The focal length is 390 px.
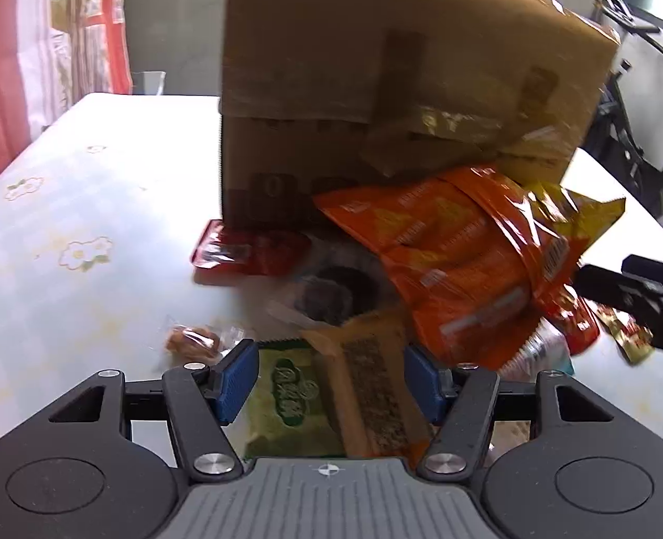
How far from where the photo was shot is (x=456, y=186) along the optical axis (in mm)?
200

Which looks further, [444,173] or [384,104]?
[384,104]

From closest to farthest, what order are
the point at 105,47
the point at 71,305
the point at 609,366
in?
the point at 71,305 < the point at 609,366 < the point at 105,47

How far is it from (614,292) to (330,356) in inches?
5.75

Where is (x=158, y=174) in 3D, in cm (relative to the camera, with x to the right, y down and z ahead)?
(-16.8, -9.1, 34.6)

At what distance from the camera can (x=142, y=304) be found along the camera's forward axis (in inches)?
9.24

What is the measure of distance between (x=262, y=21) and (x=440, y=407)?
21.6 cm

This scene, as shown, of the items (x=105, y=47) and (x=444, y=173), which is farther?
(x=105, y=47)

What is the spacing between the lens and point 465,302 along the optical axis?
17.0 cm

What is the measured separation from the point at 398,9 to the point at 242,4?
0.301ft

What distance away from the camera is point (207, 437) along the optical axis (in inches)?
2.72

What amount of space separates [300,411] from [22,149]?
1.722ft

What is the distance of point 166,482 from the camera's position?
5.4cm

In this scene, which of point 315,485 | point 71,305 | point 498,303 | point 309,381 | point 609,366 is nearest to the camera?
point 315,485

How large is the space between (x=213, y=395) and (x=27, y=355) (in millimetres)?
186

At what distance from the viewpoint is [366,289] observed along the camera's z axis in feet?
0.813

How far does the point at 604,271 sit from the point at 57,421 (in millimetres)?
222

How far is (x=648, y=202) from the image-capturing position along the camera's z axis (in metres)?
1.147

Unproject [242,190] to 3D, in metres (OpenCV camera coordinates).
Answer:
(-0.065, -0.057, 0.276)

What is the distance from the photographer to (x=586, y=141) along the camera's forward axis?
1.410m

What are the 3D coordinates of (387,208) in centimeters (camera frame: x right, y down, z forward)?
(2.9, -3.2, 20.2)

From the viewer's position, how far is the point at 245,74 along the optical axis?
0.217 metres

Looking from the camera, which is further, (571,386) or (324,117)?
(324,117)
